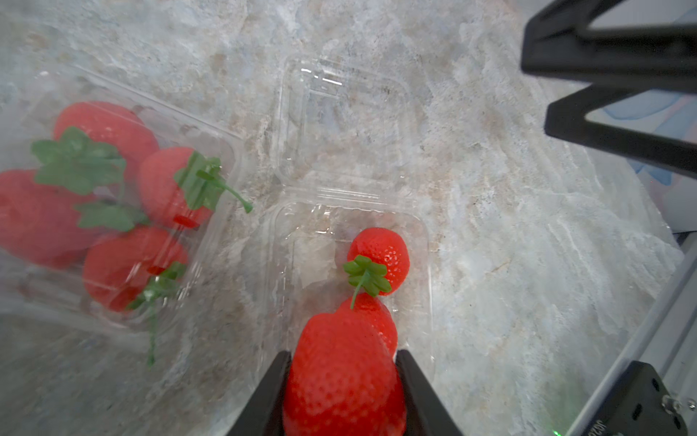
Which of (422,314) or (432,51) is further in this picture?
(432,51)

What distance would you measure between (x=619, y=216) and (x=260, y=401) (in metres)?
0.386

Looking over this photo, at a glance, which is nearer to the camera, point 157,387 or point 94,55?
point 157,387

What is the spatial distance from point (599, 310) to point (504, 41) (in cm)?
27.6

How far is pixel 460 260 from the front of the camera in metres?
0.199

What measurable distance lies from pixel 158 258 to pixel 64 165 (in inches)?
2.11

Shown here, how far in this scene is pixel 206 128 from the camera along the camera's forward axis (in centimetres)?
16.3

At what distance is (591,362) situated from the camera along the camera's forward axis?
21.6cm

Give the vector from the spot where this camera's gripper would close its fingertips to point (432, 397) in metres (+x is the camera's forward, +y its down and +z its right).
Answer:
(-0.026, -0.004, 0.026)

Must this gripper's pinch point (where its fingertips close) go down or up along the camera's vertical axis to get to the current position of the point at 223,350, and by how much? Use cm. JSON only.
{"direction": "down", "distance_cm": 1.9}

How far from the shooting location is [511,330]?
0.199 m

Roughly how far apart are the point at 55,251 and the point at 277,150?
0.389 feet

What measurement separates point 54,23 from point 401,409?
0.269 meters

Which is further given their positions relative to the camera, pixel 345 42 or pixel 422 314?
pixel 345 42

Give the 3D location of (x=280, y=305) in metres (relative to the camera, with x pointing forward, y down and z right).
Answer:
(0.154, 0.049, -0.039)

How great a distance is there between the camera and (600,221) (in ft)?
0.840

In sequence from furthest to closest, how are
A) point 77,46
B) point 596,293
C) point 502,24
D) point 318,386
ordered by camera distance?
point 502,24, point 596,293, point 77,46, point 318,386

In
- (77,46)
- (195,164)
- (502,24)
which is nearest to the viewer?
(195,164)

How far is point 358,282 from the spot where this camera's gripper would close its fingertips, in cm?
5.3

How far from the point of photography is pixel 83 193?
105mm

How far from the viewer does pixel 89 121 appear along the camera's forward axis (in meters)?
0.112

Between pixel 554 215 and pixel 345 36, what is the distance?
254 millimetres

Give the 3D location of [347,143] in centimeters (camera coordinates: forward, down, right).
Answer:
(19.0, -5.7, 0.4)

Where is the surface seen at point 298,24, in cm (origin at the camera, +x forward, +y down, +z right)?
(19.9, -15.1, -3.6)

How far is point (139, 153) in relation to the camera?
0.116 meters

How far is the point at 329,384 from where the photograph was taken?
0.239 feet

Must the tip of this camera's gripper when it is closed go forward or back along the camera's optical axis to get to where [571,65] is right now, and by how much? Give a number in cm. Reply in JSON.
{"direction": "back", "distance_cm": 2.6}
